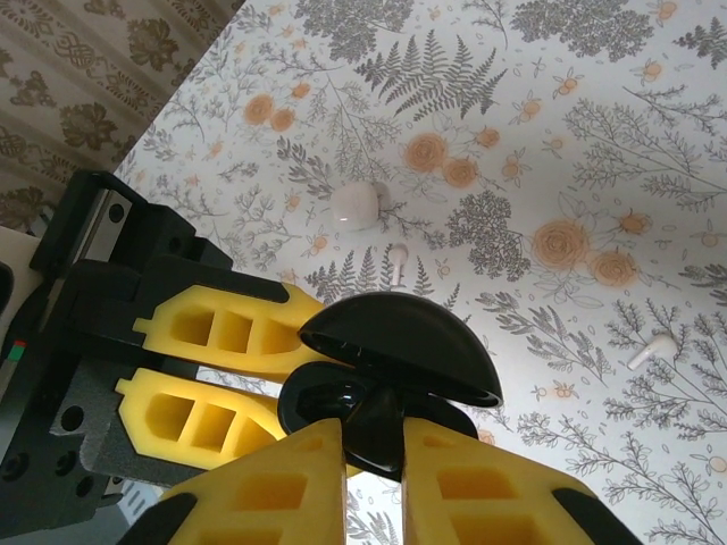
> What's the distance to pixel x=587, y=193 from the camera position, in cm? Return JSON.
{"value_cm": 34.9}
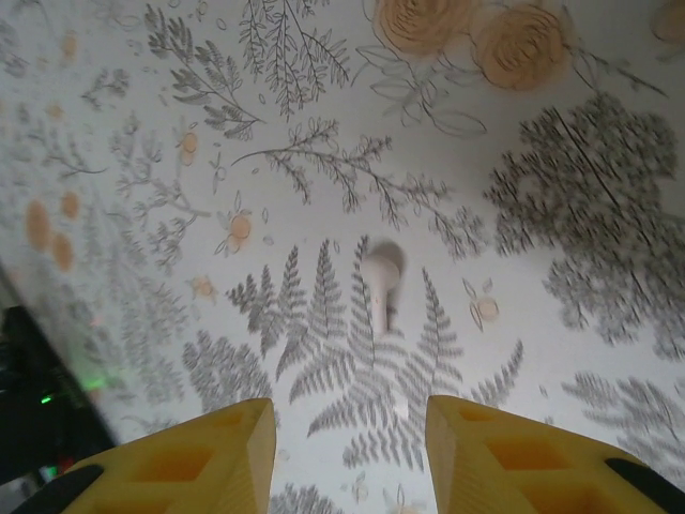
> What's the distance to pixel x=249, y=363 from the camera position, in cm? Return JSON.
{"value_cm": 21.8}
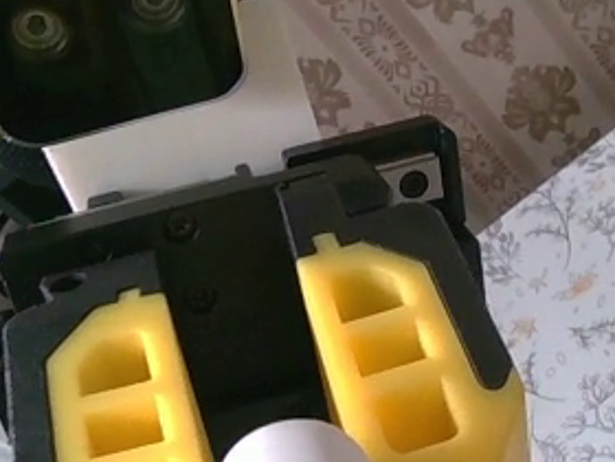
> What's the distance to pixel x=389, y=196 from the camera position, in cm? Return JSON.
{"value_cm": 15.3}
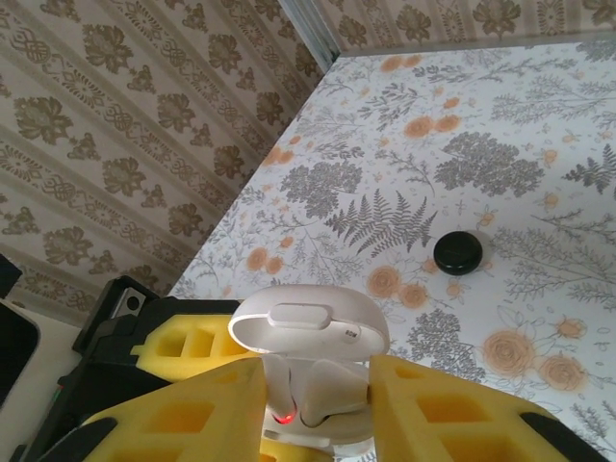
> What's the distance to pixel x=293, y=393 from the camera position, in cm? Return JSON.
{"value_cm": 9.5}
